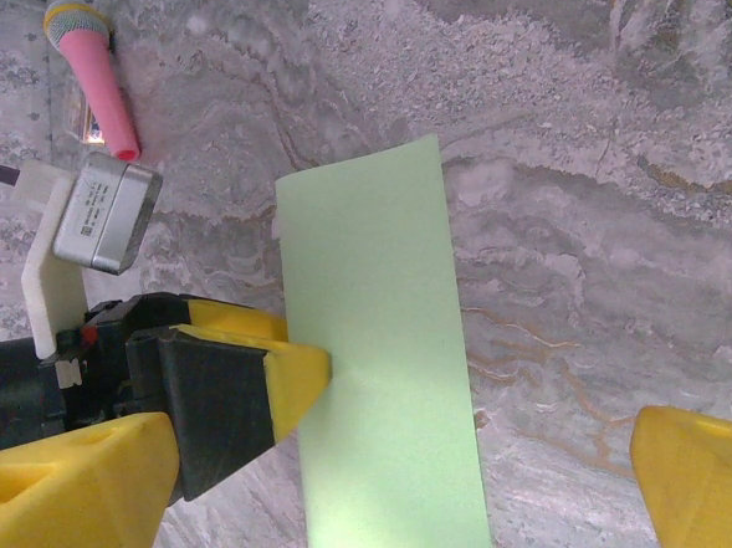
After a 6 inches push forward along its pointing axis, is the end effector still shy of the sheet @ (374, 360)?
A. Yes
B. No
B
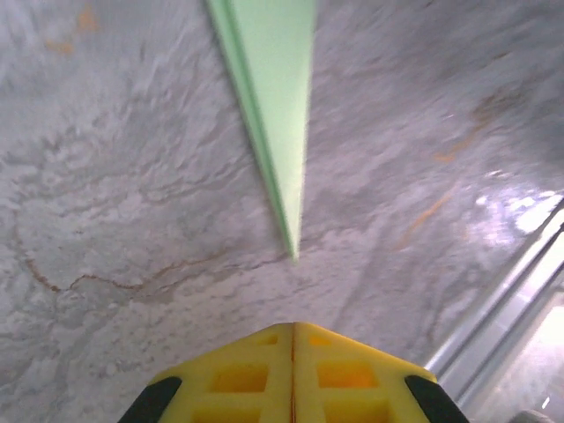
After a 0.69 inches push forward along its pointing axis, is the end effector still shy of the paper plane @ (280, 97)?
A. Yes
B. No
A
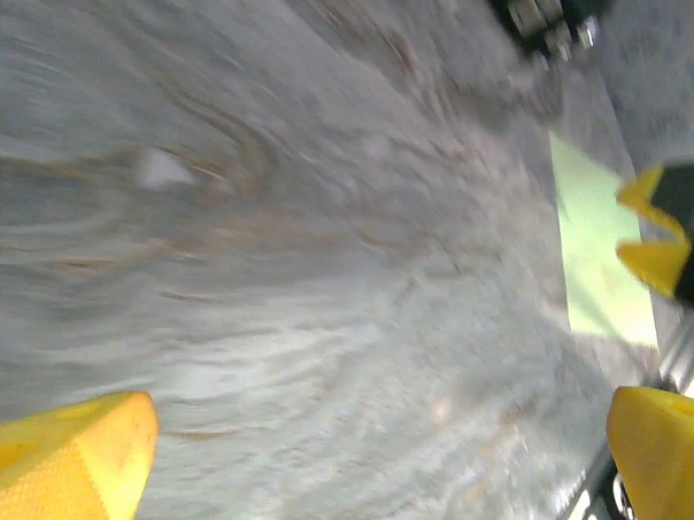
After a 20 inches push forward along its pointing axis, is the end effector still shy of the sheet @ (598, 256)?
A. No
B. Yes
A
